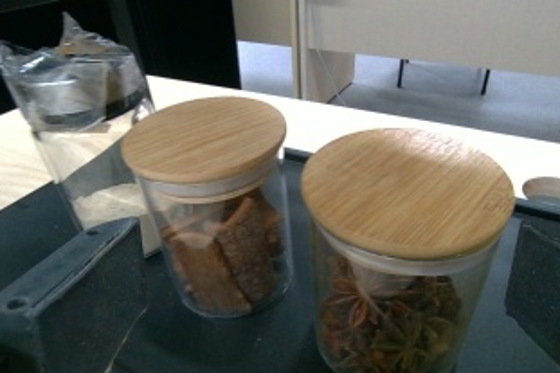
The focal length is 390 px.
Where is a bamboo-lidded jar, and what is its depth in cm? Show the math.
Position in the image: (407, 193)
Edge pixels: (316, 262), (488, 262)
Span in the image = 488 − 316 = 172 px
True span ≈ 5.4 cm
Depth = focal length × true span ÷ span in the image = 390 × 5.4 ÷ 172 = 12.2 cm
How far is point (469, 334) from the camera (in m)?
0.178
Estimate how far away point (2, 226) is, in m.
0.257
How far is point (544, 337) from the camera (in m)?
0.084
